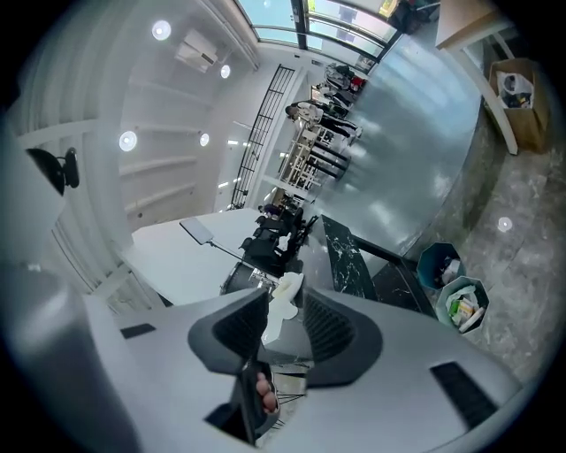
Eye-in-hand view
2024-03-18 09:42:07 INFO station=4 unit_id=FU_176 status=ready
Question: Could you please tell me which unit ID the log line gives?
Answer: FU_176

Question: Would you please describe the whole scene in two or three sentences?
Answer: This is a fisheye view, turned on its side, of a bright indoor space with white walls, a shiny grey floor and large windows at the far end. Clothes appear to hang on a rack along one side, and two open bins with items inside stand on the floor. Two dark gripper jaws are in the foreground, with part of a hand visible below them.

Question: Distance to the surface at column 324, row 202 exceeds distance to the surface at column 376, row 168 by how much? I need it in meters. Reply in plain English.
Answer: The offset in depth of the surface at column 324, row 202 relative to the surface at column 376, row 168 is 1.51 metres.

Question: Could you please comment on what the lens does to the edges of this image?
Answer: They are curved, with dark corners.

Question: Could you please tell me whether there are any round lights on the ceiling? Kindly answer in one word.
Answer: Yes

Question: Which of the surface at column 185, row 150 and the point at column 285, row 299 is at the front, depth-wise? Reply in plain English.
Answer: Looking at the surface at column 185, row 150 and the point at column 285, row 299, the camera sits closer to the point at column 285, row 299.

